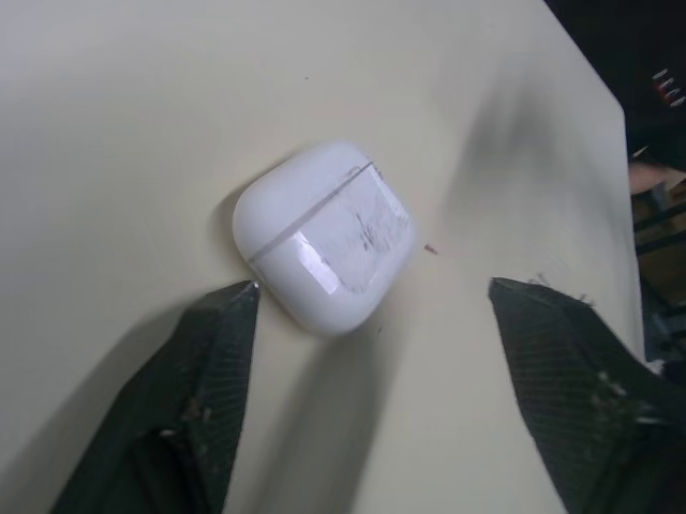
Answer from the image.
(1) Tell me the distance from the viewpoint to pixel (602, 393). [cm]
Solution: Around 6.2 cm.
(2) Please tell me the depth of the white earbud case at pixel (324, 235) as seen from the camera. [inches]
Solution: Close to 4.2 in.
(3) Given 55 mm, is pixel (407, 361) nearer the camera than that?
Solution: no
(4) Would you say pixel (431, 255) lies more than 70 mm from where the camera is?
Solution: yes
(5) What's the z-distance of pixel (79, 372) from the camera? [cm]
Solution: Roughly 8.1 cm from the viewpoint.
